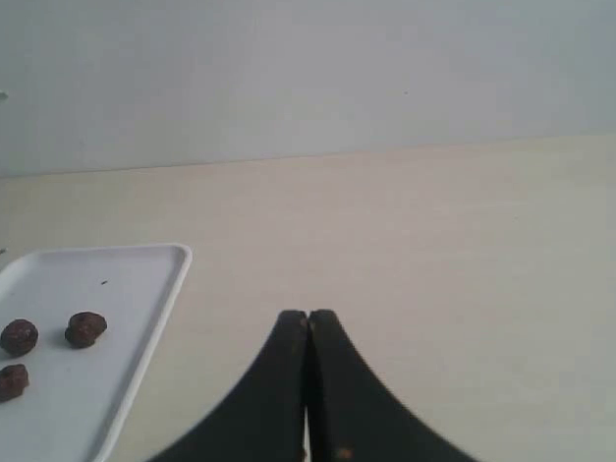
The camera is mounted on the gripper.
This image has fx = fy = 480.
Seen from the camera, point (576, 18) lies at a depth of 0.588 metres.
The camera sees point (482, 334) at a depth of 0.384 metres.
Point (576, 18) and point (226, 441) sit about 0.686 metres from each other.
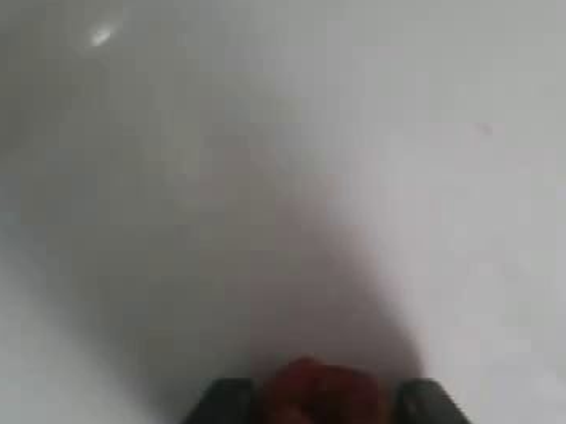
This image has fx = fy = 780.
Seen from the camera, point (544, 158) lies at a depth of 0.118 metres.
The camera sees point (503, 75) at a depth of 0.117 metres.
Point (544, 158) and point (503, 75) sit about 0.014 metres from each other.
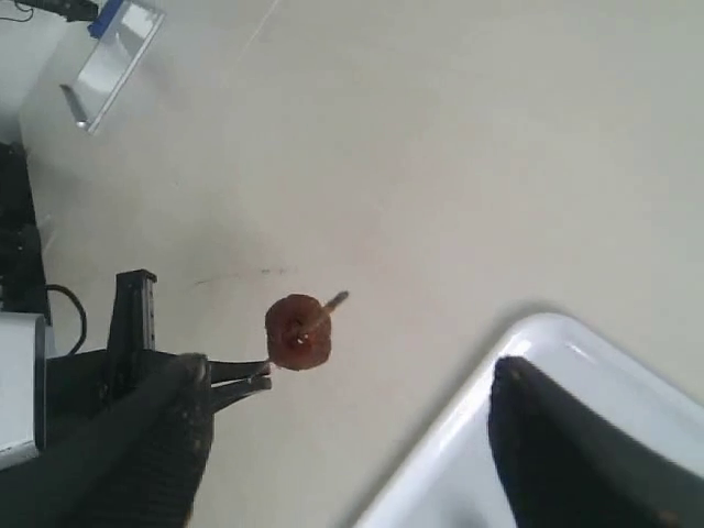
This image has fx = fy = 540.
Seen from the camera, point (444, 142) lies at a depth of 0.457 metres.
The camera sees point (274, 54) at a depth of 0.726 metres.
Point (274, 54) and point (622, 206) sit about 0.525 metres from each other.
